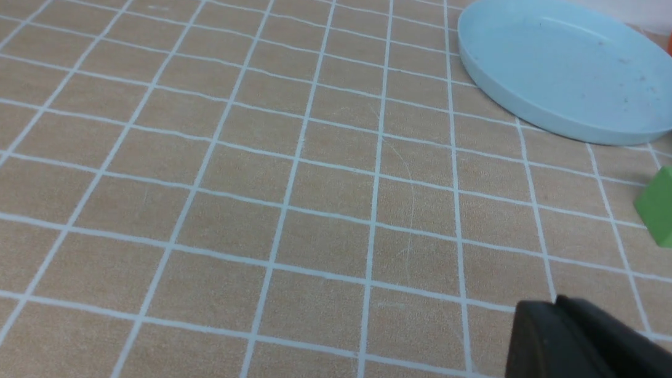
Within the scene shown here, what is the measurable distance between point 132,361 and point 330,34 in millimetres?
288

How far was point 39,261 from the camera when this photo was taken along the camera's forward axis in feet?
0.810

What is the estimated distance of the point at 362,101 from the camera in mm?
374

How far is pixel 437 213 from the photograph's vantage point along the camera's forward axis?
313mm

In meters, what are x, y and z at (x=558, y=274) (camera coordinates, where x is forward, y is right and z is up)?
(0.296, 0.119, -0.046)

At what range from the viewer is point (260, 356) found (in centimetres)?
23.4

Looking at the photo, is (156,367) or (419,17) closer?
(156,367)

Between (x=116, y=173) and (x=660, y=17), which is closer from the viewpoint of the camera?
(x=116, y=173)

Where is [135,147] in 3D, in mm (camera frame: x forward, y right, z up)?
(306, -110, 23)

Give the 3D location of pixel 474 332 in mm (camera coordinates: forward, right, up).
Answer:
(261, 65, -68)

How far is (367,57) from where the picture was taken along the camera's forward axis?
1.357 ft

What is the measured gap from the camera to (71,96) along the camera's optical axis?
325mm

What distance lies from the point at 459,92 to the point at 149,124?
0.705 ft

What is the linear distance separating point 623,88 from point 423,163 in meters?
0.210

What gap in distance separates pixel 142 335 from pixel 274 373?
0.057 metres

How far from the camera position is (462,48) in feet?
1.363

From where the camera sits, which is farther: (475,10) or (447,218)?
(475,10)

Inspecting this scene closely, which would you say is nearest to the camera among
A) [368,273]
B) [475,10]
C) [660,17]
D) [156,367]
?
[156,367]

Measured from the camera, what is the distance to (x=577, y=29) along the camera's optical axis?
495mm

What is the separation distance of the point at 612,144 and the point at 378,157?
173 mm

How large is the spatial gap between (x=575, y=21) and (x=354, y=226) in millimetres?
331

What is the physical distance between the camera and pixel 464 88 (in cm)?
40.7

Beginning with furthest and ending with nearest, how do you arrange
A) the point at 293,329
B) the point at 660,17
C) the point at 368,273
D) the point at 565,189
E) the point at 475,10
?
the point at 660,17 → the point at 475,10 → the point at 565,189 → the point at 368,273 → the point at 293,329
